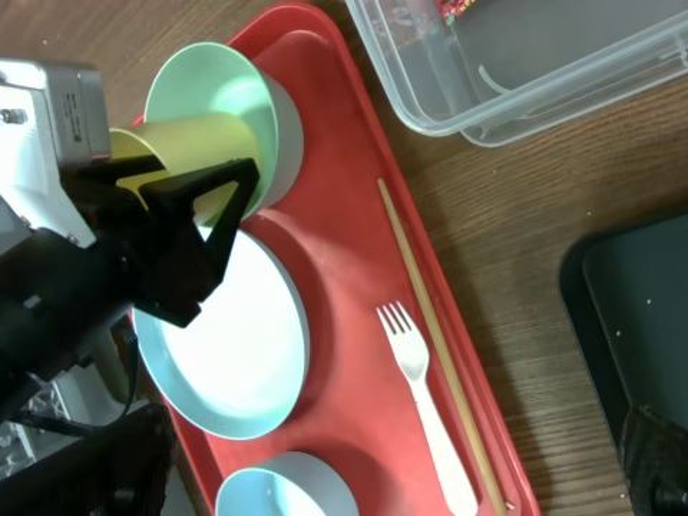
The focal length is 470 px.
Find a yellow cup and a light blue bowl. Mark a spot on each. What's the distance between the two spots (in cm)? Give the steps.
Yellow cup: pixel (195, 142), depth: about 27.7 cm
Light blue bowl: pixel (310, 493), depth: about 33.0 cm
Offset in the image plane: about 24.4 cm
Depth offset = 33.0 - 27.7 = 5.3 cm
Total distance = sqrt(offset in the image plane^2 + depth offset^2) = sqrt(24.4^2 + 5.3^2) = 25.0 cm
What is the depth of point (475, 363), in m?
0.287
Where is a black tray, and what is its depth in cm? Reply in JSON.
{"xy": [682, 277], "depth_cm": 24.4}
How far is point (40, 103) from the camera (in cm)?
18.2
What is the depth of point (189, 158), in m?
0.273
